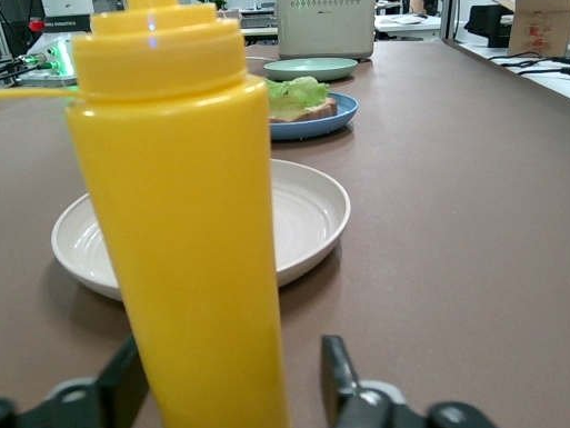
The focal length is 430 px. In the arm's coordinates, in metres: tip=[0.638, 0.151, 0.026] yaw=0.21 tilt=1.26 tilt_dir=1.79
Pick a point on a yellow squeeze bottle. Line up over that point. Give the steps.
Yellow squeeze bottle: at (168, 123)
Spot straight below the gripper: (244, 410)
Gap right in the image ≈ 0.000 m
Gap up in the image ≈ -0.050 m, after correcting for the viewing angle (in raw pixels, the point is above the landing spot)
Image right, in the arm's axes = (cos(yaw), sin(yaw)) = (cos(0.21), sin(0.21)) = (0.978, 0.208)
Image up, in the arm's axes = (-sin(yaw), cos(yaw)) = (-0.208, 0.978)
Move = gap right · image right + gap up · image up = 0.000 · (0.978, 0.208) + (-0.050) · (-0.208, 0.978) = (0.010, -0.049) m
New position = tip + move = (0.638, 0.151) + (0.010, -0.049) = (0.648, 0.102) m
Distance to move = √(0.010² + (-0.049)²) = 0.050 m
Lined up already (within 0.02 m)? 0.050 ≥ 0.02, so no
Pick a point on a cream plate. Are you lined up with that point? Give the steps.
Cream plate: at (311, 203)
Spot straight below the gripper: (244, 410)
Gap right in the image ≈ 0.047 m
Gap up in the image ≈ 0.167 m
Image right, in the arm's axes = (cos(yaw), sin(yaw)) = (cos(0.21), sin(0.21)) = (0.978, 0.208)
Image up, in the arm's axes = (-sin(yaw), cos(yaw)) = (-0.208, 0.978)
Move = gap right · image right + gap up · image up = 0.047 · (0.978, 0.208) + 0.167 · (-0.208, 0.978) = (0.011, 0.173) m
New position = tip + move = (0.638, 0.151) + (0.011, 0.173) = (0.649, 0.324) m
Distance to move = √(0.011² + 0.173²) = 0.173 m
Lined up (within 0.02 m)? 0.173 ≥ 0.02, so no
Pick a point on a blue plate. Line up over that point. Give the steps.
Blue plate: at (297, 129)
Spot straight below the gripper: (244, 410)
Gap right in the image ≈ 0.052 m
Gap up in the image ≈ 0.359 m
Image right, in the arm's axes = (cos(yaw), sin(yaw)) = (cos(0.21), sin(0.21)) = (0.978, 0.208)
Image up, in the arm's axes = (-sin(yaw), cos(yaw)) = (-0.208, 0.978)
Move = gap right · image right + gap up · image up = 0.052 · (0.978, 0.208) + 0.359 · (-0.208, 0.978) = (-0.024, 0.362) m
New position = tip + move = (0.638, 0.151) + (-0.024, 0.362) = (0.614, 0.513) m
Distance to move = √((-0.024)² + 0.362²) = 0.363 m
Lined up already (within 0.02 m)? 0.363 ≥ 0.02, so no
